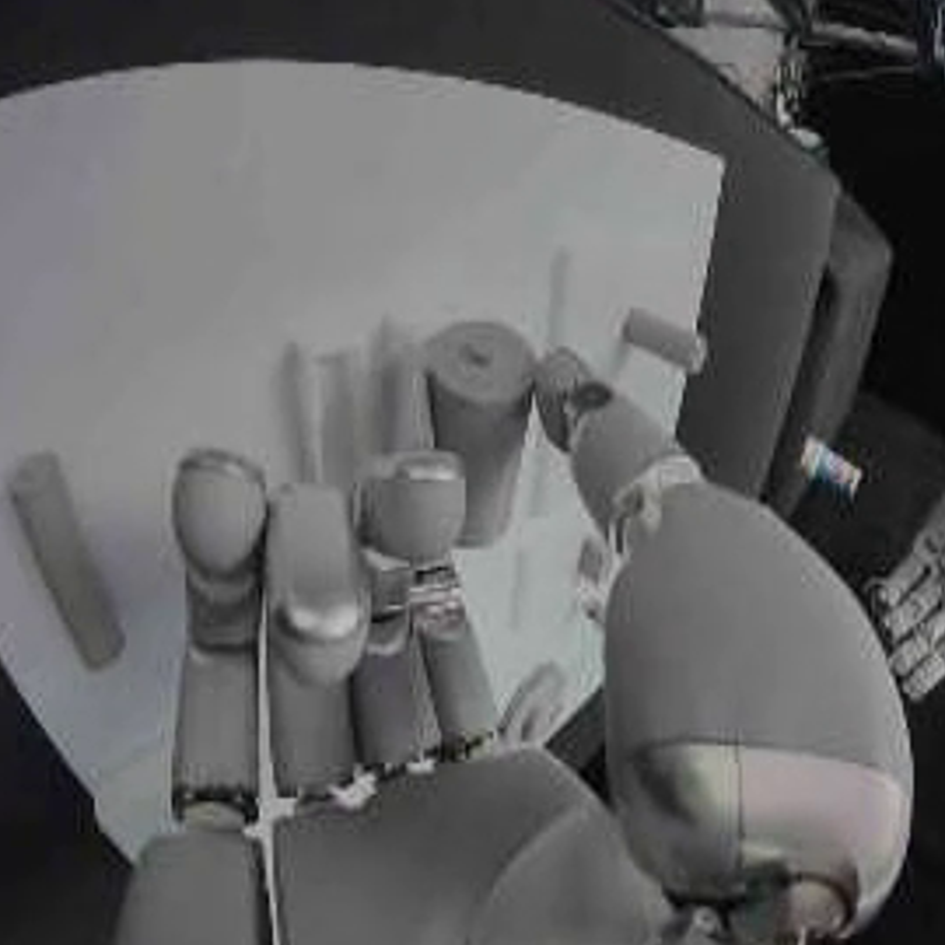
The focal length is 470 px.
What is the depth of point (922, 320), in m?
2.121
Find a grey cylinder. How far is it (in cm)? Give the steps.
Pixel: (477, 369)
Opposite edges: (435, 434), (523, 434)
Size in the image = 523 - 435 = 88 px
Actual size: about 2.8 cm
Distance = focal length * actual size / size in the image = 470 * 2.8 / 88 = 15.0 cm
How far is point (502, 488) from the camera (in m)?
0.162
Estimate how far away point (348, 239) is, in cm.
12.9
